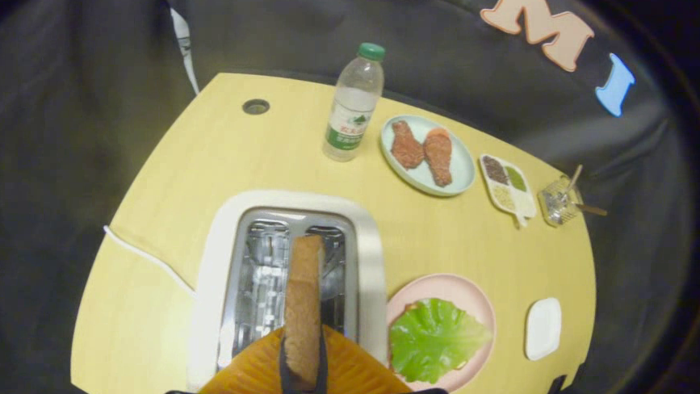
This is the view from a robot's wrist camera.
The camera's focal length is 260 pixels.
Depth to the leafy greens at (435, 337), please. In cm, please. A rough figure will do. 28 cm
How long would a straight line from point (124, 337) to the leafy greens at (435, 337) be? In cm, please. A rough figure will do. 41 cm
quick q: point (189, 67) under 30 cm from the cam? nope
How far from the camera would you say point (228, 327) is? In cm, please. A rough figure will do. 11 cm
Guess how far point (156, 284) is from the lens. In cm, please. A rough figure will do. 26 cm
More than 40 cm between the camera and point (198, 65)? yep
